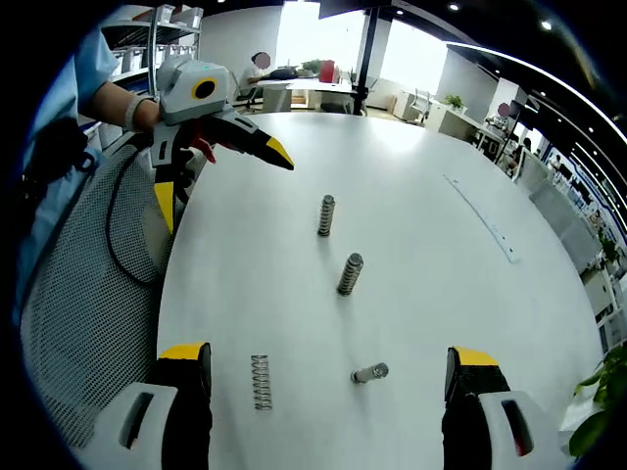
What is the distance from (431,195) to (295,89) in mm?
749

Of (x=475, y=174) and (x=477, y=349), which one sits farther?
(x=475, y=174)

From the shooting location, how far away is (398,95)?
3403 millimetres

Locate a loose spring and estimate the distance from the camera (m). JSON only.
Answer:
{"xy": [260, 382], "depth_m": 0.150}

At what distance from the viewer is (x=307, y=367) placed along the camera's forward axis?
17.0cm

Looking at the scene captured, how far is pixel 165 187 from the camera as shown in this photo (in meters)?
0.14

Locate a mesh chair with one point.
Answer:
(87, 323)

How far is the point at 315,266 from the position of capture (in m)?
0.24

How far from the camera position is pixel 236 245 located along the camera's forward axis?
0.25m

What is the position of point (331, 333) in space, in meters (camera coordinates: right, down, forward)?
(0.008, 0.082, 0.193)

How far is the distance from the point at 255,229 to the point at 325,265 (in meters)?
0.11

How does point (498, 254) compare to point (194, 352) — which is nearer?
point (194, 352)

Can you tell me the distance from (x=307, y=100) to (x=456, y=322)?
4261 millimetres

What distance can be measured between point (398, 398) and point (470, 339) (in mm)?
123

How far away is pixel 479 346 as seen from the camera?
0.19 m

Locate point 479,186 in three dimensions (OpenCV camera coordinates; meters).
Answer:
(0.465, -0.190, 0.469)

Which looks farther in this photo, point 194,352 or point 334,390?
point 334,390

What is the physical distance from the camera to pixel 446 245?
0.29 meters

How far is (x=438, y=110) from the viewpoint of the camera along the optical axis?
2.56 meters

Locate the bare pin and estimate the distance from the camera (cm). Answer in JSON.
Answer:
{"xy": [370, 374], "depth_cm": 12.9}
